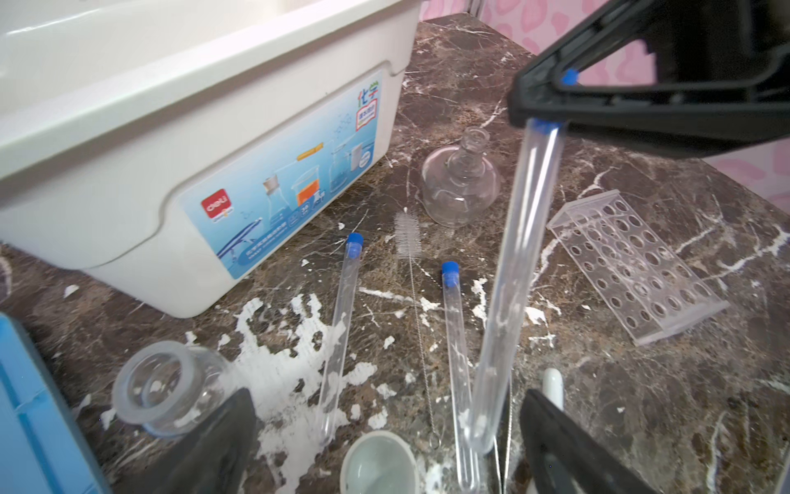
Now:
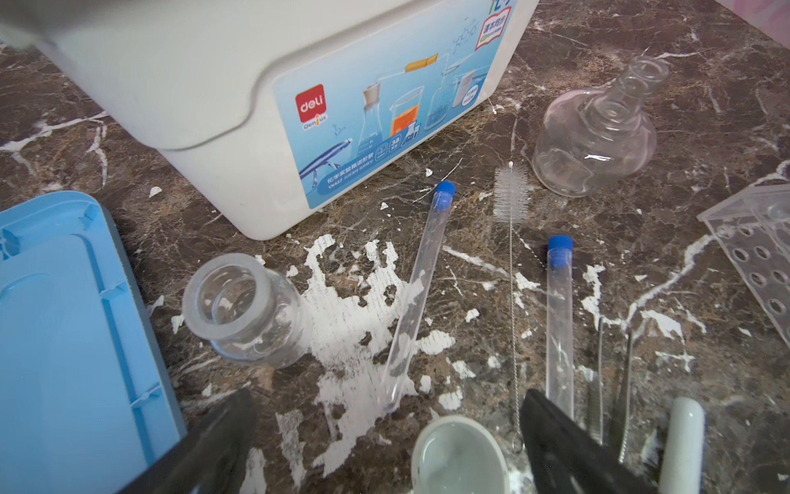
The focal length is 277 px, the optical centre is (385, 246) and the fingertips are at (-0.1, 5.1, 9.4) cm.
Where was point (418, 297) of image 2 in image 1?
[341, 337]
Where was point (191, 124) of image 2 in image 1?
[107, 246]
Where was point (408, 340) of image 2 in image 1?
[336, 377]
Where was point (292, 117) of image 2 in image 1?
[200, 217]
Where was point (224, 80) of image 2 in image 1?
[134, 209]
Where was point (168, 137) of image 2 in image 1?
[86, 259]
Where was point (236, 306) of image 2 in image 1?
[169, 386]
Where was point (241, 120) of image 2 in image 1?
[153, 231]
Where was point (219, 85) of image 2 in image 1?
[130, 213]
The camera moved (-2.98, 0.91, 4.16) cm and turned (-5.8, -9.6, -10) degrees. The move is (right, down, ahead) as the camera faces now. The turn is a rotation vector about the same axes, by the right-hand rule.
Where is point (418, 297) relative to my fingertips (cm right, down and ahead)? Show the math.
In image 1: (341, 337)
Lens distortion: small
Without the rotation = (341, 337) rotated by (5.8, 9.6, 10) degrees = (376, 301)
Parallax in x = 376 - 418 = -42 px
Pixels from centre = 376 - 385 = -9 px
Depth = (focal length × move right - pixels from centre × move ahead) / parallax = (277 × (-2.98) - (-9) × 4.16) / (-42) = (-825.46 - (-37.44)) / (-42) = -788.02 / (-42) = 18.8 cm
Right of the camera ≈ 2.3 cm
Down from the camera ≈ 3.2 cm
Offset = (right, down, depth) - fingertips = (2.3, 3.2, 18.8) - (-0.1, 5.1, 9.4) = (2.4, -1.9, 9.4) cm
Would the fingertips close on that exact spot? no
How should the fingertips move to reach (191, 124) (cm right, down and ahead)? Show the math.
In image 1: (107, 246)
Lens distortion: small, but non-square pixels can throw off triangulation
Depth by eye ≈ 10.7 cm
Right of the camera ≈ -7.5 cm
Down from the camera ≈ -4.4 cm
Offset = (right, down, depth) - fingertips = (-7.5, -4.4, 10.7) - (-0.1, 5.1, 9.4) = (-7.4, -9.5, 1.3) cm
Would the fingertips close on that exact spot? no
